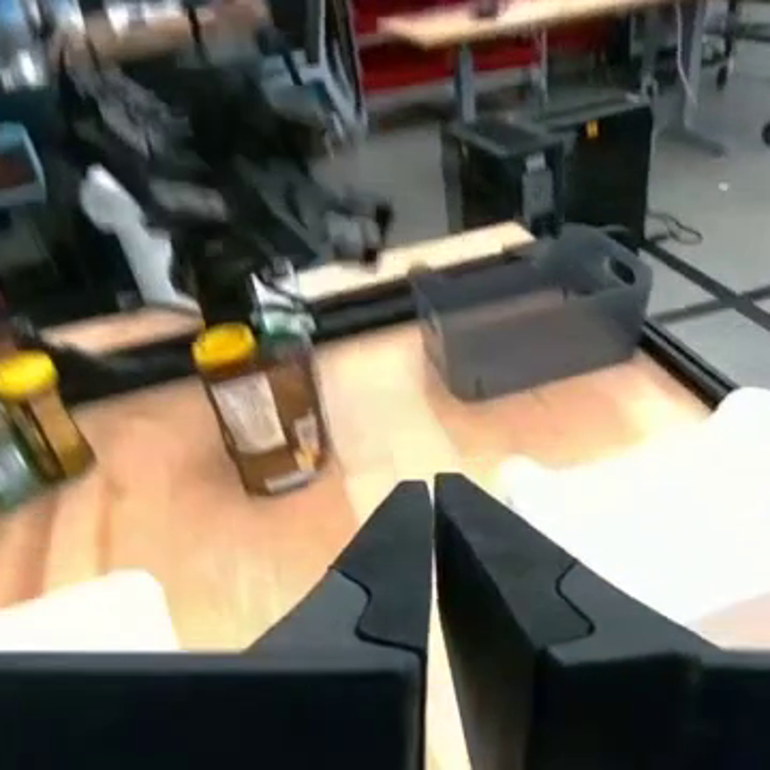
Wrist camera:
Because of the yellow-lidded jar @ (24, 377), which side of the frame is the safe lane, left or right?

right

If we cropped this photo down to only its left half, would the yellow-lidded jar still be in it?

yes

